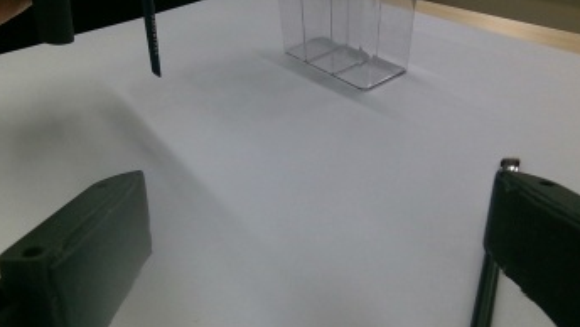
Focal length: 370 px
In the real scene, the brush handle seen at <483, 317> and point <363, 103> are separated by one hundred ninety-one millimetres, point to point.
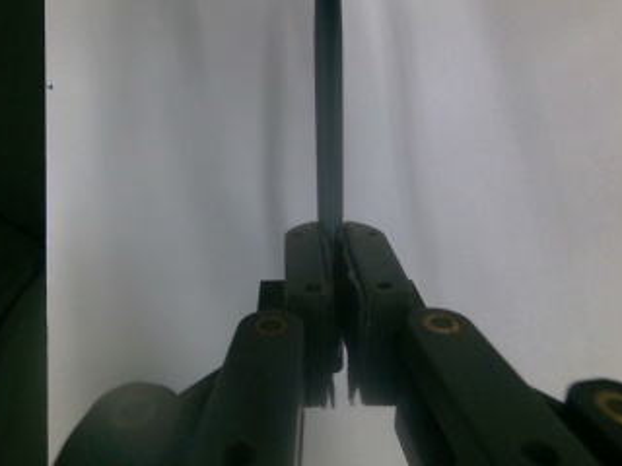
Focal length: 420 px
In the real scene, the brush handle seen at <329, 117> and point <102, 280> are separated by one hundred sixteen millimetres, point to point.
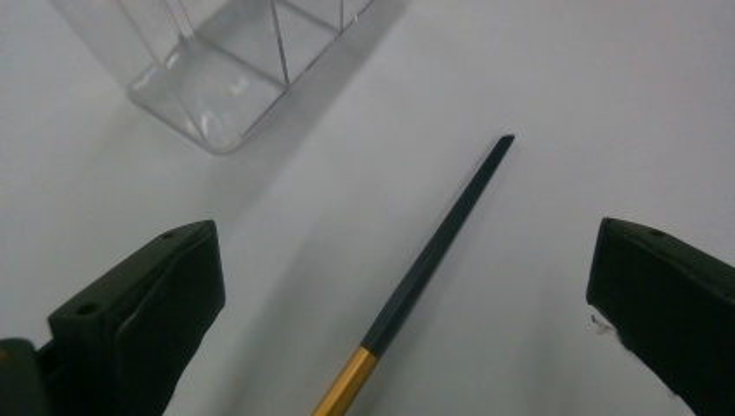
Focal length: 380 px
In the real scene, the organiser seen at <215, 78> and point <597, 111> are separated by one hundred seventy-three millimetres, point to point.
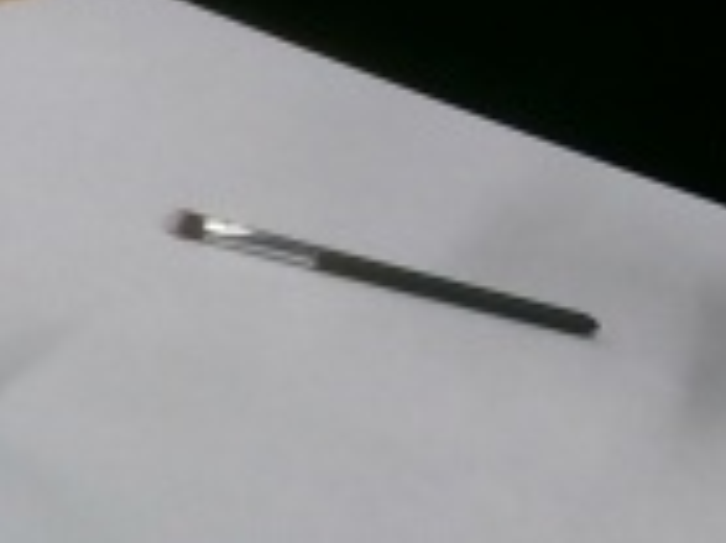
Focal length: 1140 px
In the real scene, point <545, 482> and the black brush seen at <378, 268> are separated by one hundred five millimetres, point to point.
